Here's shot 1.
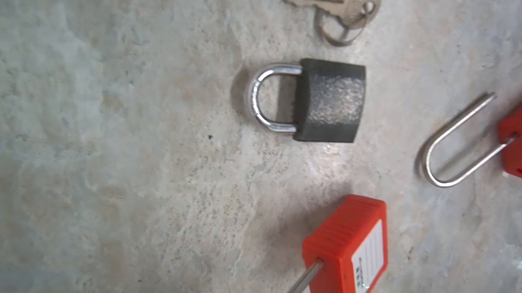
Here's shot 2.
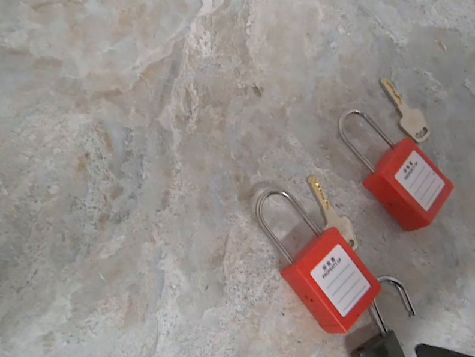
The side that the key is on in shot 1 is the right.
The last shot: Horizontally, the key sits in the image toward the right.
